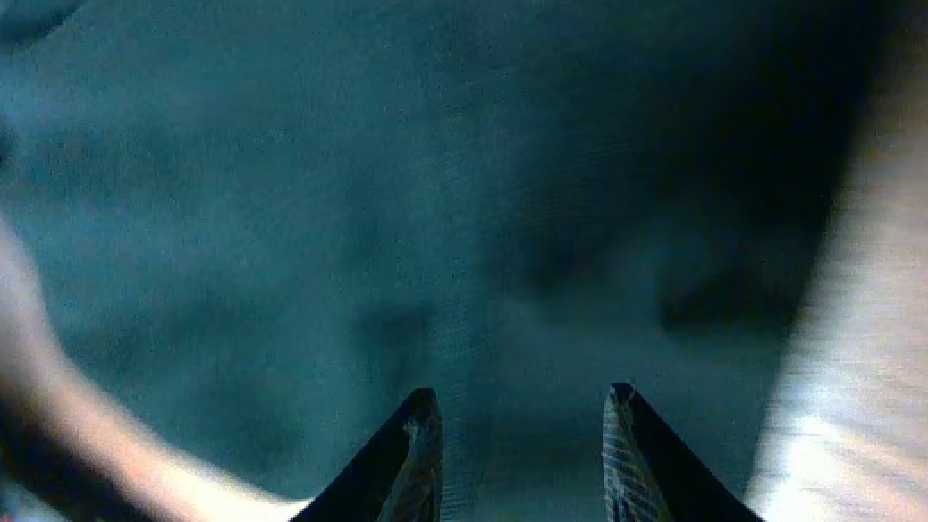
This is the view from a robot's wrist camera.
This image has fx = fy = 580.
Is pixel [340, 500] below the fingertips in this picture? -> Yes.
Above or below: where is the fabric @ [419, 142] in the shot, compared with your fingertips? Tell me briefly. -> In the shot, the fabric @ [419, 142] is above the fingertips.
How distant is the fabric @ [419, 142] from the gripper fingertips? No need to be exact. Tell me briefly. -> Distance from the fingertips to the fabric @ [419, 142]: 91 millimetres.
